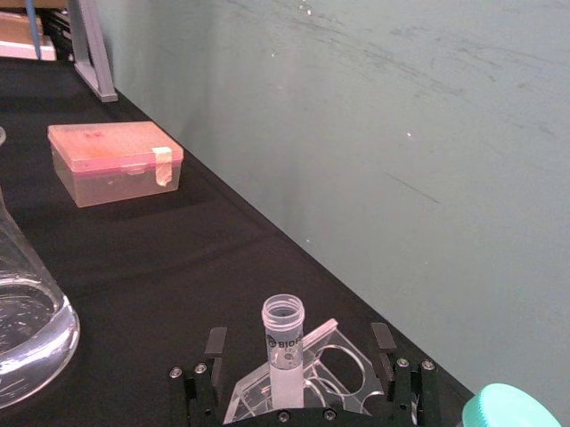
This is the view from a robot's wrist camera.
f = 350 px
Is the distance from the camera to point (267, 297) smaller than the distance from the camera to the uncapped test tube seen at (283, 334)? Answer in JSON.
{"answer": false}

Could you check which is nearer to the camera, point (70, 389) or point (45, 27)? Answer in JSON.
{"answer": "point (70, 389)"}

Give me the range from the camera to point (411, 169). Measure in m. Answer in JSON.
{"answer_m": 0.643}

Q: distance between point (45, 27) and the uncapped test tube seen at (283, 334), in m? Answer in JSON.
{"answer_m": 1.764}

I want to know how far point (181, 108) is from the camera. Measure in m. Answer in JSON.
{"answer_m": 1.132}

Are the camera and point (268, 115) separated by more than 0.4 meters? Answer in JSON.
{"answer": true}

Depth reading at point (369, 124), in m? Answer in JSON.
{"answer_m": 0.680}

